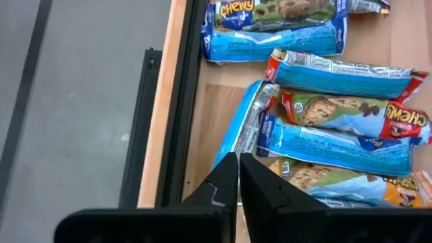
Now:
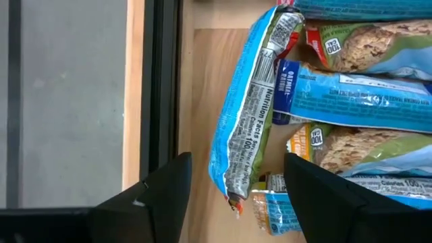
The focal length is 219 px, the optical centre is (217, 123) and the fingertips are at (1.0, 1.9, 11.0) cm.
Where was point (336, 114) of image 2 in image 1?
[298, 152]
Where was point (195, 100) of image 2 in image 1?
[202, 133]
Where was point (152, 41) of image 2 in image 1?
[178, 90]
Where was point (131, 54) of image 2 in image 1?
[160, 96]
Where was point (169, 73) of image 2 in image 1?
[187, 113]
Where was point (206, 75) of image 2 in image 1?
[212, 116]
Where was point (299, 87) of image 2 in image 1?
[275, 132]
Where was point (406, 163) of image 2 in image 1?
[341, 189]
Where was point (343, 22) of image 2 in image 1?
[306, 91]
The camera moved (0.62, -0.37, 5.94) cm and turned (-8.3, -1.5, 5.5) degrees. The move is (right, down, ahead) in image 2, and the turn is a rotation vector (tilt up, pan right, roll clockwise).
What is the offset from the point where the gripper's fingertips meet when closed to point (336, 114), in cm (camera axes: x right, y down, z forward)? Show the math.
Match in image 1: (298, 152)
Lens distortion: small
Corrected for the turn = (298, 152) rotated by (8.3, 1.5, -5.5) degrees = (305, 112)
Disparity in x = 305 − 336 = -31 px
Pixels from centre = 305 − 217 = 88 px
Depth = (focal length × move right − pixels from centre × move ahead) ÷ disparity = (219 × 0.62 − 88 × 5.94) ÷ (-31) = (135.78 − 522.72) ÷ (-31) = -386.94 ÷ (-31) = 12.5 cm
Right of the camera = (x − centre x) × depth ÷ focal length = (336 − 217) × 12.5 ÷ 219 = 6.8 cm
Down from the camera = (y − centre y) × depth ÷ focal length = (114 − 123) × 12.5 ÷ 219 = -0.5 cm
Offset = (right, down, depth) − fingertips = (6.8, -0.5, 12.5) − (1.0, 1.9, 11.0) = (5.8, -2.4, 1.5) cm
Would closing now pinch that exact spot? no
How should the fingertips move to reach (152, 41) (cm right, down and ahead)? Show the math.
Match in image 1: (178, 90)
Lens distortion: small
Corrected for the turn = (178, 90) rotated by (8.3, 1.5, -5.5) degrees = (178, 61)
Disparity in x = 178 − 152 = 26 px
Pixels from centre = 178 − 217 = -39 px
Depth = (focal length × move right − pixels from centre × move ahead) ÷ disparity = (219 × 0.62 − (-39) × 5.94) ÷ 26 = (135.78 − (-231.66)) ÷ 26 = 367.44 ÷ 26 = 14.1 cm
Right of the camera = (x − centre x) × depth ÷ focal length = (152 − 217) × 14.1 ÷ 219 = -4.2 cm
Down from the camera = (y − centre y) × depth ÷ focal length = (41 − 123) × 14.1 ÷ 219 = -5.3 cm
Offset = (right, down, depth) − fingertips = (-4.2, -5.3, 14.1) − (1.0, 1.9, 11.0) = (-5.2, -7.2, 3.1) cm
Would closing now pinch that exact spot? no
